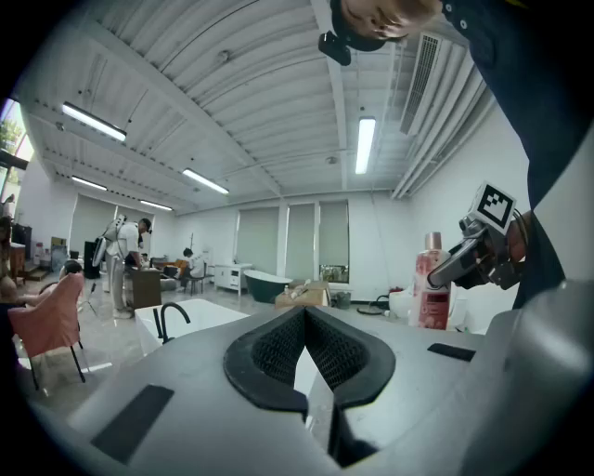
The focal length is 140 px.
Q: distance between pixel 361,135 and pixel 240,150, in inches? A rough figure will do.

Best guess: 80 in.

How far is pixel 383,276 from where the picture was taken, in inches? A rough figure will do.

It's about 116 in away.

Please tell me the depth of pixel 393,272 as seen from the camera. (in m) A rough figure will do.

Roughly 2.88 m from the viewpoint.

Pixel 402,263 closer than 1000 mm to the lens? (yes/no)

No

